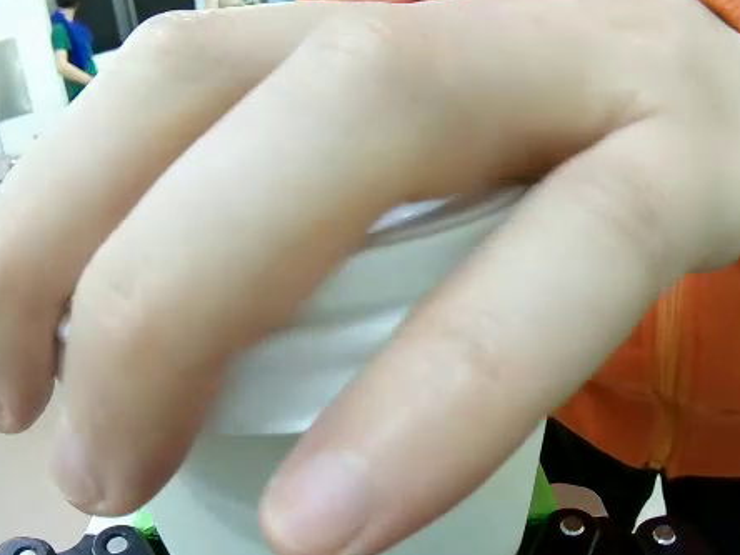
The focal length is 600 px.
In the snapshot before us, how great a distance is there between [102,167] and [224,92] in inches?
0.73

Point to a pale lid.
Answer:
(437, 215)

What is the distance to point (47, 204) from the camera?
6.9 cm

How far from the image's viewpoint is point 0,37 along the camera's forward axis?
5.019m

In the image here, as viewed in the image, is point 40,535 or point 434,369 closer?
point 434,369

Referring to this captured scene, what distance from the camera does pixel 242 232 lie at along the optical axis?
0.062 metres

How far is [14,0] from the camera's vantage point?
500.6cm

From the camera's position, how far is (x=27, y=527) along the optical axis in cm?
28.1

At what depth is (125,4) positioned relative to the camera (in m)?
5.673

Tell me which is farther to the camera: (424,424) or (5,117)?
(5,117)

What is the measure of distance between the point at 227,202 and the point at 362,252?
0.016 meters

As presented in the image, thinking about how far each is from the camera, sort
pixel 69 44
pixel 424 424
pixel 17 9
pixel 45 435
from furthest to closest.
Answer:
pixel 17 9
pixel 69 44
pixel 45 435
pixel 424 424

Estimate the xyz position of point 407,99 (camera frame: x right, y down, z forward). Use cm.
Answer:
(0.4, -2.0, 6.6)

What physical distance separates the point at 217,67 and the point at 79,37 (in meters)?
4.467

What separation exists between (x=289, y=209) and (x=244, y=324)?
0.013 m

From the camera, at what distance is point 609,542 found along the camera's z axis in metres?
0.096

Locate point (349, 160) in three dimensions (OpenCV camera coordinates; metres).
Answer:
(-0.002, -0.012, 0.064)

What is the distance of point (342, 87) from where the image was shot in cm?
6.4
